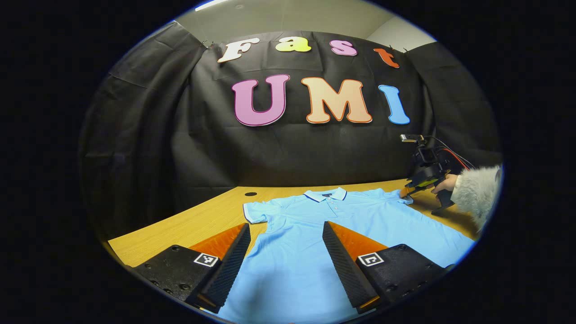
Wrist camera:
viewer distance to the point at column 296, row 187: 68.1 cm
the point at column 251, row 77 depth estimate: 62.6 cm
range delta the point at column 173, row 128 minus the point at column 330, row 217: 35.1 cm
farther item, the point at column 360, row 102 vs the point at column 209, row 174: the point at column 209, row 174
